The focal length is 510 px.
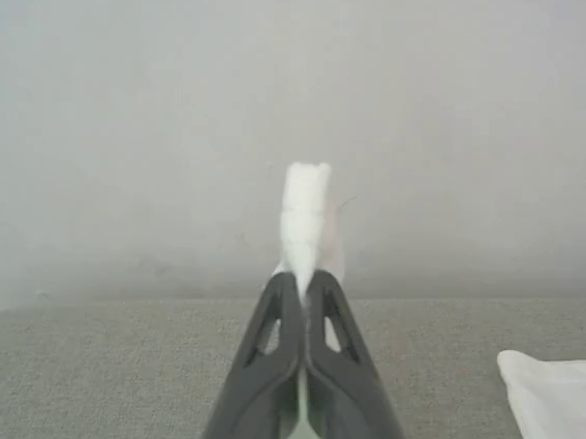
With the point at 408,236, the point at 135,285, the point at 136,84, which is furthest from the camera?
the point at 135,285

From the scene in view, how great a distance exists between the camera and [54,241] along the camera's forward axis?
1.778ft

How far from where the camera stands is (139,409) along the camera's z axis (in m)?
0.318

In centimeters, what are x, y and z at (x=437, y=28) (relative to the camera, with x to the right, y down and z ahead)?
(9.7, -12.9, 33.6)

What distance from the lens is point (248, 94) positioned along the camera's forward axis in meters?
0.390

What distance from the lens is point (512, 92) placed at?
1.197 ft

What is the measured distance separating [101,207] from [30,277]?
0.164m

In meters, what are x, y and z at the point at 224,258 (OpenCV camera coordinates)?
(-0.071, 0.041, 0.535)

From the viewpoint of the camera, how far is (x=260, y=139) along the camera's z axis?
42.0 cm

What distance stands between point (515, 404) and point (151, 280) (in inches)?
15.69

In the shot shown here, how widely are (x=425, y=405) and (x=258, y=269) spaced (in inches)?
10.56

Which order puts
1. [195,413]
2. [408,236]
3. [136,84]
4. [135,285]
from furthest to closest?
[135,285]
[408,236]
[136,84]
[195,413]

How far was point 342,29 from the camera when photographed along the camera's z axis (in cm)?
34.5

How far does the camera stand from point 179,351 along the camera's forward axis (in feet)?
1.156

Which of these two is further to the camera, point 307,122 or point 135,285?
point 135,285

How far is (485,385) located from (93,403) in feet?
0.806

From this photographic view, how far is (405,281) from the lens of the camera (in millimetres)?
529

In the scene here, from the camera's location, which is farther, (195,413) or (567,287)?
(567,287)

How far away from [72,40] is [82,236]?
223mm

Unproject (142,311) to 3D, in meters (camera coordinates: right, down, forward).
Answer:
(-0.113, 0.069, 0.388)

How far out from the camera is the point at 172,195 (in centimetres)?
47.8

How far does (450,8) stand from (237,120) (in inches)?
7.05

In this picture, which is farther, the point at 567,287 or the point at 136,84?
the point at 567,287
